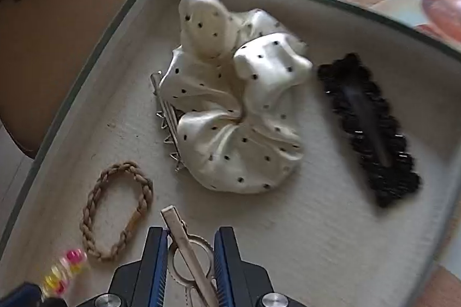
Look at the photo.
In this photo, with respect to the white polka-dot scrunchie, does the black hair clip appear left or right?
right
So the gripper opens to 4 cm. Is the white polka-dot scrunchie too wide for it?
yes
